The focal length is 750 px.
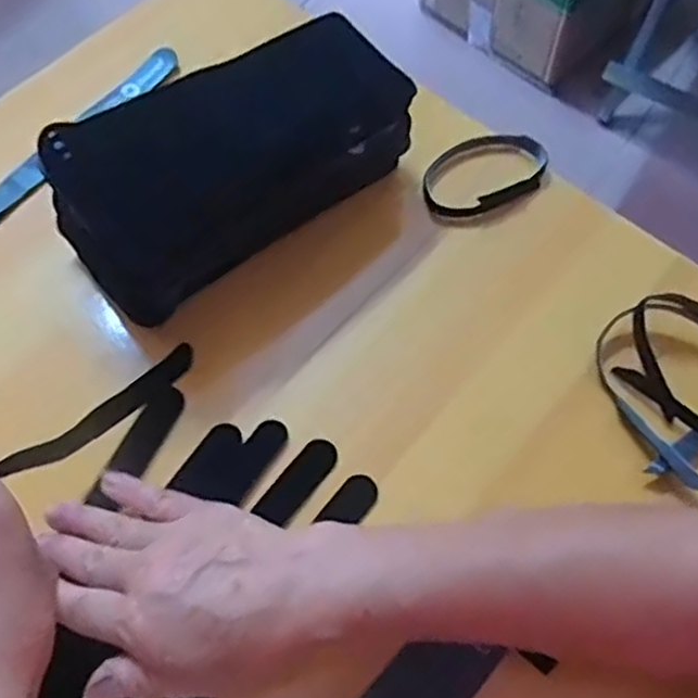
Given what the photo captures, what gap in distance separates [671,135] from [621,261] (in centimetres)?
78.7

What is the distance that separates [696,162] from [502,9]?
1.245 feet

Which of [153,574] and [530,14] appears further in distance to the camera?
[530,14]

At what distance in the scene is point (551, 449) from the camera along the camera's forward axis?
0.431m

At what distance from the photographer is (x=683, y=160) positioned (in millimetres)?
1138

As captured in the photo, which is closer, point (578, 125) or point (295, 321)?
point (295, 321)

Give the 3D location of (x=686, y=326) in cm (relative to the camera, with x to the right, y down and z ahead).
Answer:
(19.8, -1.3, 43.8)

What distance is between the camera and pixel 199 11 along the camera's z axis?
543 mm

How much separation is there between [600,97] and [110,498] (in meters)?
1.081

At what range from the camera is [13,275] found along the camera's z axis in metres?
0.463

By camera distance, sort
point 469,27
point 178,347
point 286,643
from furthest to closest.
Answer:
point 469,27, point 178,347, point 286,643

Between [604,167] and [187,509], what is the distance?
107.1cm

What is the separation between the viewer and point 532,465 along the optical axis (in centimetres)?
43.2

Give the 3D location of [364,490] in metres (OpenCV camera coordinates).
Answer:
(0.008, 0.076, 0.400)

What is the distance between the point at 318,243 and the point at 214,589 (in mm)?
239

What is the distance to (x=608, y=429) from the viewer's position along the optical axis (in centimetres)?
41.9

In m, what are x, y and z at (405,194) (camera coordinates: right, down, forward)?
(0.037, -0.100, 0.488)

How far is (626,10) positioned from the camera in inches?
45.95

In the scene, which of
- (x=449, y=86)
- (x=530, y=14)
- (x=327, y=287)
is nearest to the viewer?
(x=327, y=287)

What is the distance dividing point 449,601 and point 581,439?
155 millimetres

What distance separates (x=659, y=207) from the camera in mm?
1223

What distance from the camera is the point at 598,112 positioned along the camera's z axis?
3.938 feet

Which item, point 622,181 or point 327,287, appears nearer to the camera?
point 327,287
